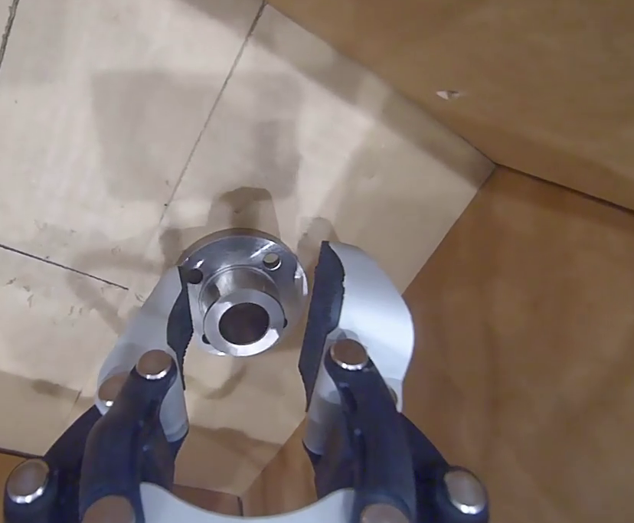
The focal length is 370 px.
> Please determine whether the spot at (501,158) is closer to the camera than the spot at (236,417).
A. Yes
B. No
A.
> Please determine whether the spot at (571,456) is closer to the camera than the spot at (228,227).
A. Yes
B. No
A.
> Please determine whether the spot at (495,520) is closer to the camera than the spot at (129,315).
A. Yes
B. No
A.
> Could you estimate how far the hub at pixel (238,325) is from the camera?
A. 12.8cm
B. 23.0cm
A.
